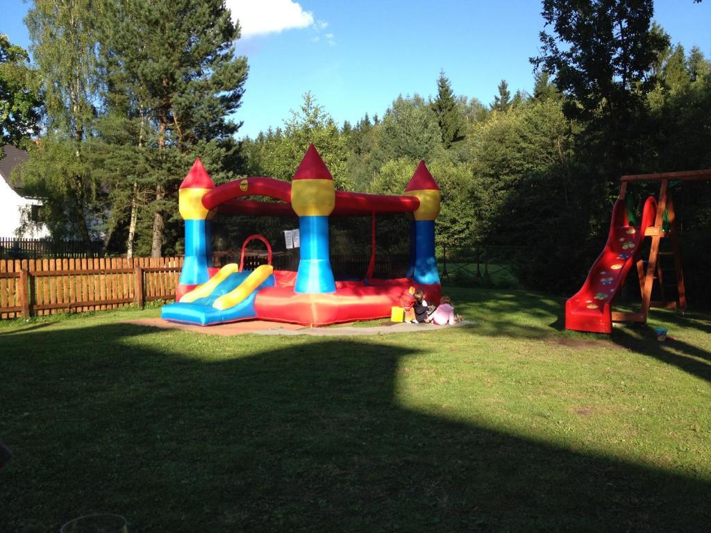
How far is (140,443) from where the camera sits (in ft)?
15.6

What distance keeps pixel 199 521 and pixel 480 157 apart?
139 feet

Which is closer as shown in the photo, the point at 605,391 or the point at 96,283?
the point at 605,391

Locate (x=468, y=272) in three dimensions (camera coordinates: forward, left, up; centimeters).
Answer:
(2423, -470, -25)

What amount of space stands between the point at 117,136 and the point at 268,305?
19.3 metres

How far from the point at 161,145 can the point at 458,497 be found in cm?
2621

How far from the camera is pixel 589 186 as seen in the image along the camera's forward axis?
1980cm

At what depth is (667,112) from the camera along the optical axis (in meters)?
21.8

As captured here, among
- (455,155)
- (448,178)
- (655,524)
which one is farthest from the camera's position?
(455,155)

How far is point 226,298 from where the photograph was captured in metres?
12.1

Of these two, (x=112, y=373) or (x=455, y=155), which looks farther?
(x=455, y=155)

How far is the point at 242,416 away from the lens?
18.2 feet

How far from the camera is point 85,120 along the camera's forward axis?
30.3 metres

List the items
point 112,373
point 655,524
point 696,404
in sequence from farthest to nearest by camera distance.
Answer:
1. point 112,373
2. point 696,404
3. point 655,524

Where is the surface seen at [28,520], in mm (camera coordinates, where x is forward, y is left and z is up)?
(3402, 1916, -1489)

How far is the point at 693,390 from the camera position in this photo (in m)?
6.63

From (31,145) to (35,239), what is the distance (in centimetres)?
530

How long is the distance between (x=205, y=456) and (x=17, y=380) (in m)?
3.72

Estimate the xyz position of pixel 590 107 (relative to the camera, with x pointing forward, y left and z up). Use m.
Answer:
(19.02, -7.69, 5.19)

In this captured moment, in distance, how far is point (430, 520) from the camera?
11.5 ft

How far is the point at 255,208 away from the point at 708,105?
69.4 ft

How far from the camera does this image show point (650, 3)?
17.9 m

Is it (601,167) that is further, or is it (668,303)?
(601,167)
